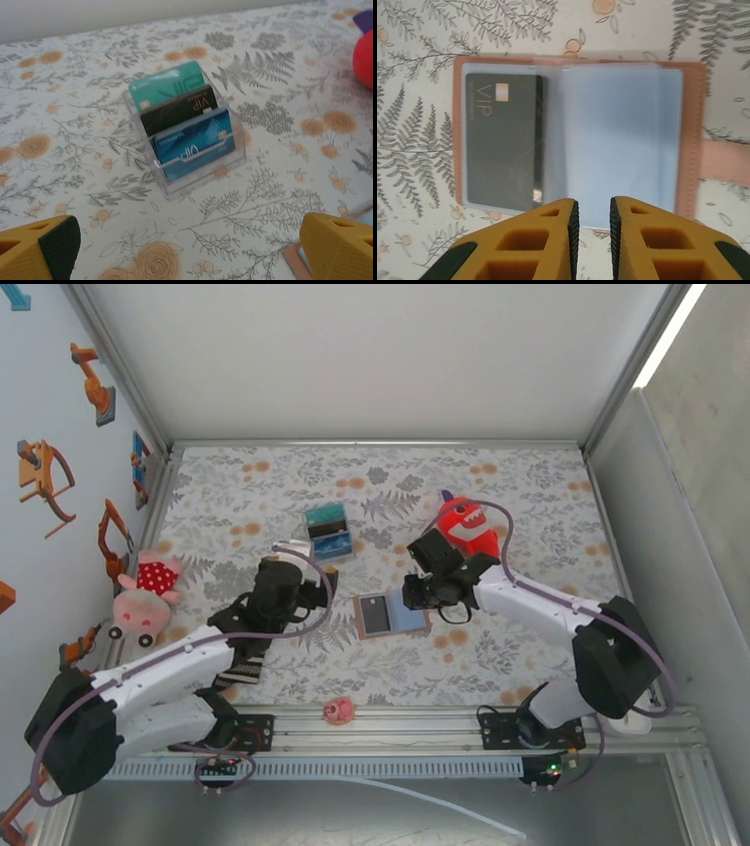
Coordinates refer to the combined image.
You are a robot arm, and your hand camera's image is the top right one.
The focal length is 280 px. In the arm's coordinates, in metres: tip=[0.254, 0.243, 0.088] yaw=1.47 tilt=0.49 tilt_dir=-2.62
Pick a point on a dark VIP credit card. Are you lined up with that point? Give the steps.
Dark VIP credit card: at (504, 142)
Spot straight below the gripper: (630, 161)
Error right in the picture ≈ -0.079 m
Error up in the picture ≈ 0.008 m
Picture right, in the arm's axes = (cos(yaw), sin(yaw)) = (cos(1.47), sin(1.47)) = (0.101, 0.995)
Picture up, in the arm's axes = (-sin(yaw), cos(yaw)) = (-0.995, 0.101)
Move = error right × picture right + error up × picture up = -0.079 × (0.101, 0.995) + 0.008 × (-0.995, 0.101) = (-0.016, -0.078) m
Goal = tip + move = (0.254, 0.243) + (-0.016, -0.078) = (0.238, 0.165) m
Length of the move = √((-0.016)² + (-0.078)²) = 0.080 m
Lined up (within 0.02 m)? 0.080 ≥ 0.02, so no
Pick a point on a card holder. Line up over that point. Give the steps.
Card holder: at (578, 145)
Spot straight below the gripper: (630, 161)
Error right in the picture ≈ -0.031 m
Error up in the picture ≈ 0.008 m
Picture right, in the arm's axes = (cos(yaw), sin(yaw)) = (cos(1.47), sin(1.47)) = (0.101, 0.995)
Picture up, in the arm's axes = (-sin(yaw), cos(yaw)) = (-0.995, 0.101)
Move = error right × picture right + error up × picture up = -0.031 × (0.101, 0.995) + 0.008 × (-0.995, 0.101) = (-0.011, -0.030) m
Goal = tip + move = (0.254, 0.243) + (-0.011, -0.030) = (0.243, 0.213) m
Length of the move = √((-0.011)² + (-0.030)²) = 0.032 m
Already lined up (within 0.02 m)? 0.032 ≥ 0.02, so no
